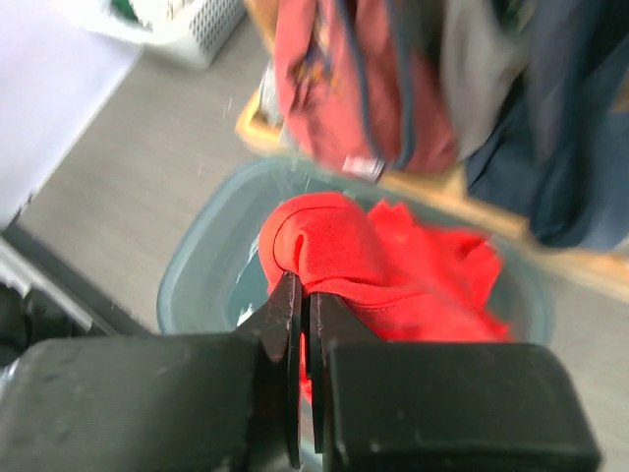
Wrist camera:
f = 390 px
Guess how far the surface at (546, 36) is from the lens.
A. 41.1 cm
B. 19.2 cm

B

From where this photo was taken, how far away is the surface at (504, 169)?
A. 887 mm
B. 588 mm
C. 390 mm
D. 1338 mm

C

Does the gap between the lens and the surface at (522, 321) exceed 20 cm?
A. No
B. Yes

B

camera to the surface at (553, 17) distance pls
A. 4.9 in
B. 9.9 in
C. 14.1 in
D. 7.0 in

D

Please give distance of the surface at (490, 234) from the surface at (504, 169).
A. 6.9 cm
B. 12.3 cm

A

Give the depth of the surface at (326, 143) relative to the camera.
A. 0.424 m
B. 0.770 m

A

